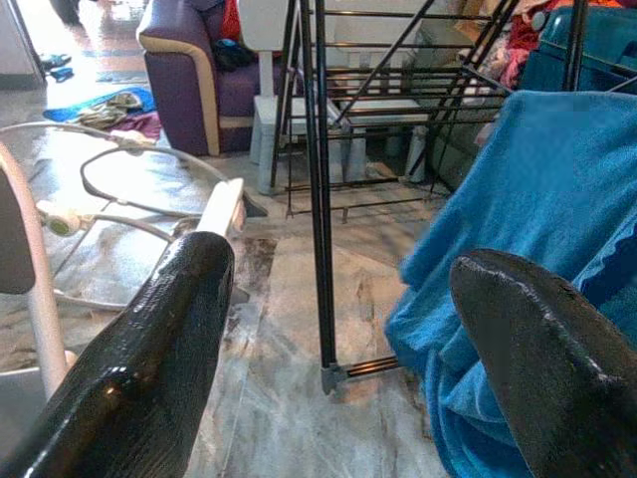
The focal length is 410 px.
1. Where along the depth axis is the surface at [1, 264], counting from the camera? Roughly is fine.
33 centimetres.
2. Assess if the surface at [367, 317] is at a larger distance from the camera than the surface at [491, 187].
Yes.
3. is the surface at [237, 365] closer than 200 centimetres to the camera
Yes.
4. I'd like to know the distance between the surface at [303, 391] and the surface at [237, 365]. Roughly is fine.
16 centimetres.
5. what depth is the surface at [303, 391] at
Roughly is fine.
87 centimetres.
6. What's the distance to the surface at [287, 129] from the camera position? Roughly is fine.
113 centimetres.
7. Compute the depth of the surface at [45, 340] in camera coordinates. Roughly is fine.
35 centimetres.
